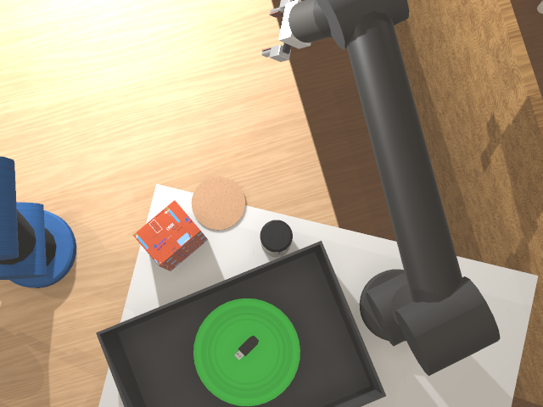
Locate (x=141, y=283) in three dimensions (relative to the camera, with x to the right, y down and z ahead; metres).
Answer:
(-0.228, 0.140, 1.594)

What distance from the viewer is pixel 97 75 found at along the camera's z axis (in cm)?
164.2

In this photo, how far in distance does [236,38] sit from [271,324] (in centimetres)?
51.8

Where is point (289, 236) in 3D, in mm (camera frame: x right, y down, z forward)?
(29, 54, 1470)

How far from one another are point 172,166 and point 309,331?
1.239 feet

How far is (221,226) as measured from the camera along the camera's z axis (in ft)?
5.258

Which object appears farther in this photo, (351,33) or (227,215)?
(227,215)

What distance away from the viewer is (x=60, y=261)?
1.566m

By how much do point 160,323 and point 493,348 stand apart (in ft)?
1.901

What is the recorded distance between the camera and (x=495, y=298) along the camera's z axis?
1592mm

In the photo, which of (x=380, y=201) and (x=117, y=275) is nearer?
(x=117, y=275)

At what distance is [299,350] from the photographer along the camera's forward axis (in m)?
1.556

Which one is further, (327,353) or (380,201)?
(380,201)

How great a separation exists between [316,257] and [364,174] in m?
0.932

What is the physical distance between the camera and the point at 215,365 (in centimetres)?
156.7

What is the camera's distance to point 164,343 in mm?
1579

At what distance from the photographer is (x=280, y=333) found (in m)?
1.571

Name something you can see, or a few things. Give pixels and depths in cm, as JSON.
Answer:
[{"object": "coaster", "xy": [218, 203], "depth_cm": 160.8}, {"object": "plate", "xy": [254, 368], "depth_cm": 157.0}]
